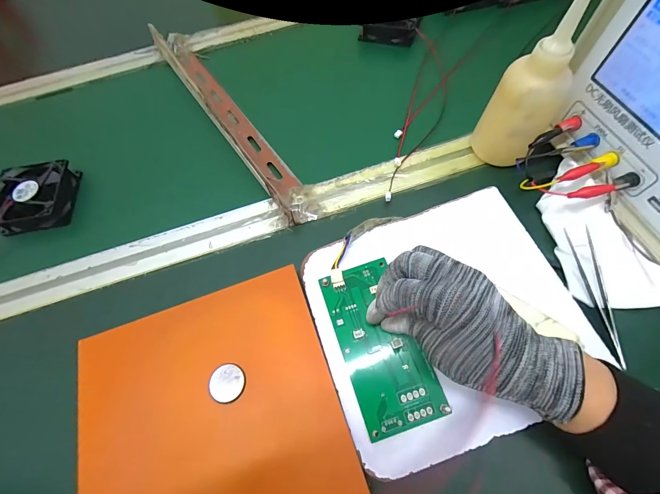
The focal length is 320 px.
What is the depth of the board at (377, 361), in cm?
26.3
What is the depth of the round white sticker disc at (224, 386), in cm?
25.4
